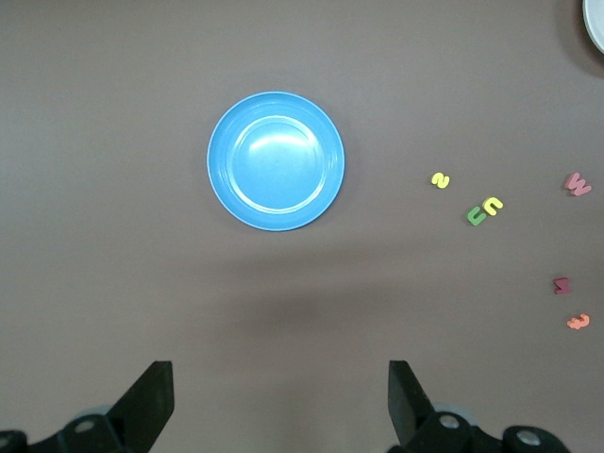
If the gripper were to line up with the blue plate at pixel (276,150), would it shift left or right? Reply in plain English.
With respect to the fingers, the blue plate at pixel (276,150) is located on the left.
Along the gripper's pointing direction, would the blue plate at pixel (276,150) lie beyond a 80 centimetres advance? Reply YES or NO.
NO
